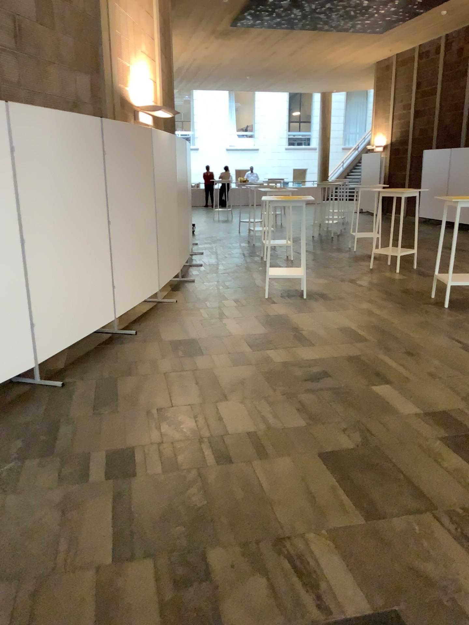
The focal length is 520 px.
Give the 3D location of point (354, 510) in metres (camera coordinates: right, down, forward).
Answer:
(0.54, 0.91, 2.37)

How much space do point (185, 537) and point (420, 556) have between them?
3.16ft

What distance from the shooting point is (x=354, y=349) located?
14.7 feet

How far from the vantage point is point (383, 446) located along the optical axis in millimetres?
2898

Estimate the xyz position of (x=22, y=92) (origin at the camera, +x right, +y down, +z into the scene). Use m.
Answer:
(-1.54, -1.57, 3.73)

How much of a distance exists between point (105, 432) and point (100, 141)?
2614mm

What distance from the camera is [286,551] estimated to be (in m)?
2.12

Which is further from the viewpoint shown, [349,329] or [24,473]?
[349,329]

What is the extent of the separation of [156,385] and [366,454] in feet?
5.26

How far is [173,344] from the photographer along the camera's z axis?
4648 mm

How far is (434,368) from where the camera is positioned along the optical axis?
402 centimetres

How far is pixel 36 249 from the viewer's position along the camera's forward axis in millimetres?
3662

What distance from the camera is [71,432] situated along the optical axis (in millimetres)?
3109

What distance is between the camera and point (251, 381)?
3.83 metres

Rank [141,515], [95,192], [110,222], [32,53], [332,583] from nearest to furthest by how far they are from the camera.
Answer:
1. [332,583]
2. [141,515]
3. [32,53]
4. [95,192]
5. [110,222]

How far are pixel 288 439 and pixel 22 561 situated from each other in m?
1.50

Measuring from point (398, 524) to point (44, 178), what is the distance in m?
3.15

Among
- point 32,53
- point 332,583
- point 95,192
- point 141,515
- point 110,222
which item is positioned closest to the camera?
point 332,583

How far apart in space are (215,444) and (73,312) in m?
1.91

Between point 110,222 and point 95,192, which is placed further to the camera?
point 110,222

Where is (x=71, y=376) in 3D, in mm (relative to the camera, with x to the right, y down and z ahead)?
(-1250, 496, 3939)

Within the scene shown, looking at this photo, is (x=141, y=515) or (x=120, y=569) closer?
(x=120, y=569)

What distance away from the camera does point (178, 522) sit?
2.30 m
